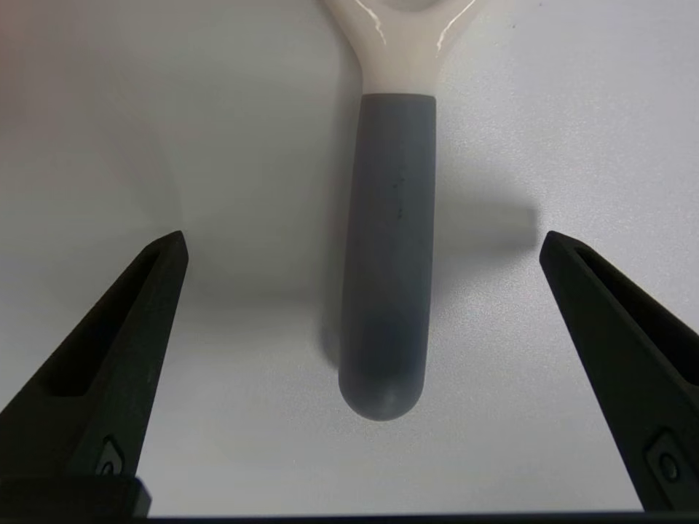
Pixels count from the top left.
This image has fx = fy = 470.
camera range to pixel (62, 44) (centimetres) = 11.0
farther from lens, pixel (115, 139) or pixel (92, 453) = pixel (115, 139)
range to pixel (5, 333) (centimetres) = 13.2
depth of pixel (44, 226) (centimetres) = 12.3
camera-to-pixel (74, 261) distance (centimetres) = 12.7
